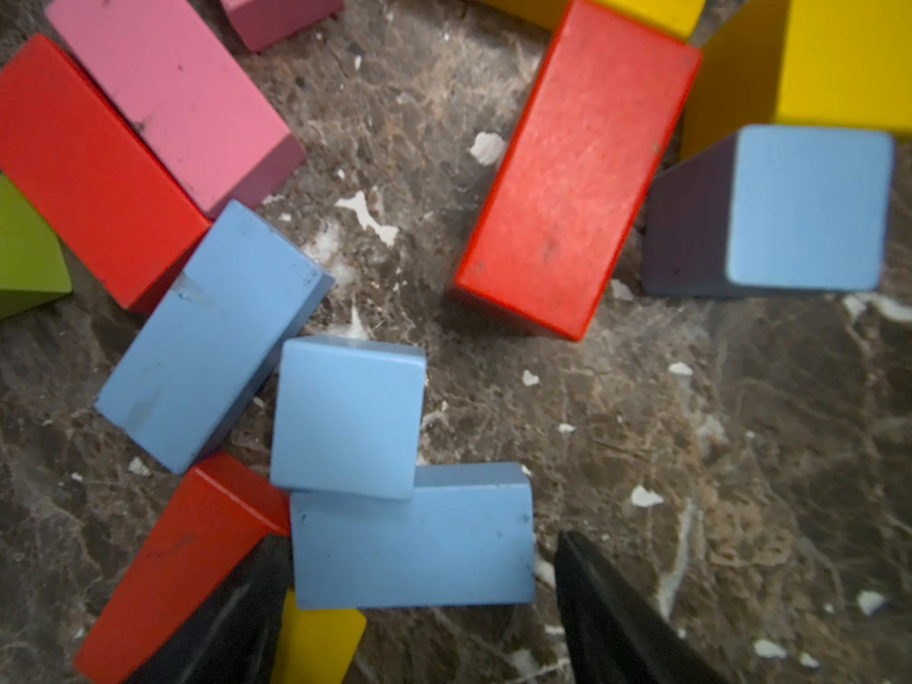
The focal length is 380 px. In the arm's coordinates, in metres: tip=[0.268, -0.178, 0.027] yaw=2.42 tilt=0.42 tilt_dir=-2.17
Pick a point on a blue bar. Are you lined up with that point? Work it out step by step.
Blue bar: pixel (410, 568)
Where the gripper would land: (416, 547)
Gap right in the image ≈ -0.001 m
Gap up in the image ≈ -0.005 m
Image right, in the arm's axes = (cos(yaw), sin(yaw)) = (cos(2.42), sin(2.42)) = (-0.751, 0.661)
Image up, in the arm's axes = (-sin(yaw), cos(yaw)) = (-0.661, -0.751)
Move = gap right * image right + gap up * image up = -0.001 * (-0.751, 0.661) + (-0.005) * (-0.661, -0.751) = (0.004, 0.003) m
New position = tip + move = (0.268, -0.178) + (0.004, 0.003) = (0.272, -0.175) m
Length of the move = sqrt(0.004^2 + 0.003^2) = 0.005 m
Lined up (within 0.02 m)? 0.005 < 0.02, so yes
